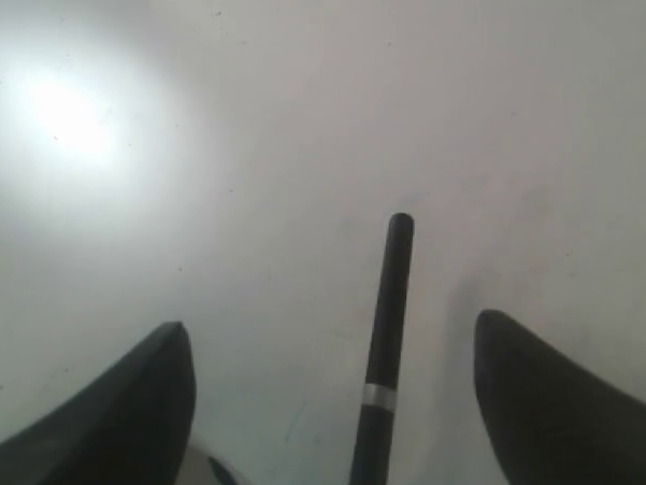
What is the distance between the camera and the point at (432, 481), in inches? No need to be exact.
7 in

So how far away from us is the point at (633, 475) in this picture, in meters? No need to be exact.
0.06 m

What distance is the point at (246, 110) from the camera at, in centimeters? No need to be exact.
29 cm

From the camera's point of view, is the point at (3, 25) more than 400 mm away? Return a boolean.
true

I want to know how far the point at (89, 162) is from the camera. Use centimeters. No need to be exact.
34 cm

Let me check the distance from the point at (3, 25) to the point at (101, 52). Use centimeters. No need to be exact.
22 cm

